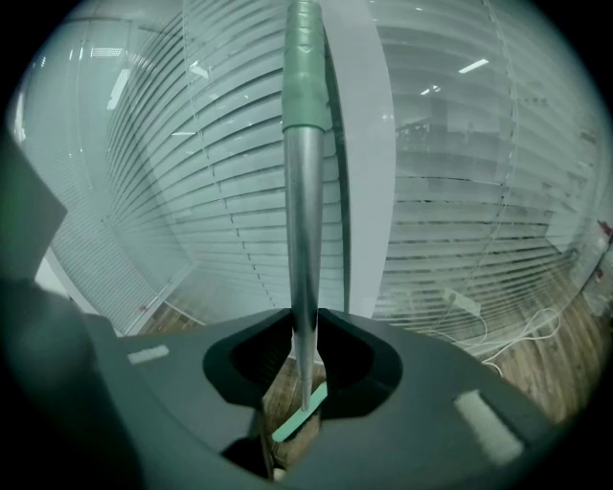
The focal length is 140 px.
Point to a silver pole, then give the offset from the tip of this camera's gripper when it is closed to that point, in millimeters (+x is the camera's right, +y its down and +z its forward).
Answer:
[305, 239], offset (6, -53, -24)

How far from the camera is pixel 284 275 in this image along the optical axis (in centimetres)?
22.9

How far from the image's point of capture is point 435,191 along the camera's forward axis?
0.110m

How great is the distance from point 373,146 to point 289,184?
0.057 meters

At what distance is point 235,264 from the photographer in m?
0.247

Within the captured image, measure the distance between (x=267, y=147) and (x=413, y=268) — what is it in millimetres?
224

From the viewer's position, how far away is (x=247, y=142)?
0.129 metres

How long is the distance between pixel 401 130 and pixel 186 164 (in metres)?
0.259

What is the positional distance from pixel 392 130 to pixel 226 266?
307 millimetres

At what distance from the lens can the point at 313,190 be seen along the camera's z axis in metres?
0.073

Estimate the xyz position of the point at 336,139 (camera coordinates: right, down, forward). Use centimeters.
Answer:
(2.6, -9.0, 11.3)

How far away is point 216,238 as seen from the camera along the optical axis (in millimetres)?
221

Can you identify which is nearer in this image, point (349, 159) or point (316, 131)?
point (316, 131)

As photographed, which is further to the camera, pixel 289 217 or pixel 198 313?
pixel 198 313

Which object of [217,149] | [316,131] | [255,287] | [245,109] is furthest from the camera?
[255,287]

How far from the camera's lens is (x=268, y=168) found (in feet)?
0.466

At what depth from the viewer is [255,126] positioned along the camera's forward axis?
0.391ft

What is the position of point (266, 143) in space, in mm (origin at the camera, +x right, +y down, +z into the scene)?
(-40, -97, 127)

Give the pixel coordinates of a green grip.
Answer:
[305,67]
